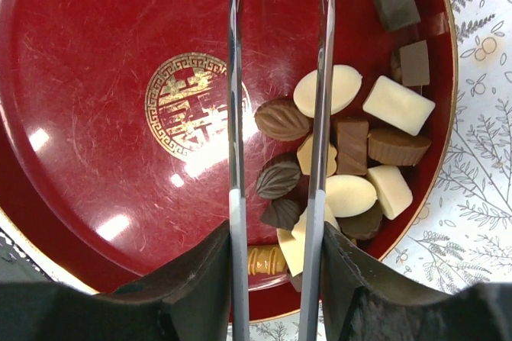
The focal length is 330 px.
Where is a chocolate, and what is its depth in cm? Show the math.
Pixel: (397, 149)
Endpoints: (368, 139), (422, 156)
Size in the image = sqrt((422 - 368)^2 + (156 - 139)^2) = 57 px
Actual size: about 3.3 cm
Depth = focal length * actual size / size in the image = 330 * 3.3 / 57 = 19.1 cm
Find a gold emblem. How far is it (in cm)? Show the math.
Pixel: (186, 94)
Endpoints: (186, 53), (186, 160)
Size in the image = 160 - 53 = 107 px
Actual size: about 6.8 cm
Depth = focal length * actual size / size in the image = 330 * 6.8 / 107 = 21.0 cm
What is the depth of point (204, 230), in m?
0.24
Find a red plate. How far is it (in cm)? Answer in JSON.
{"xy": [98, 149], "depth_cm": 22.8}
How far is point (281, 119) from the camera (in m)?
0.20
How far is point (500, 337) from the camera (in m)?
0.03
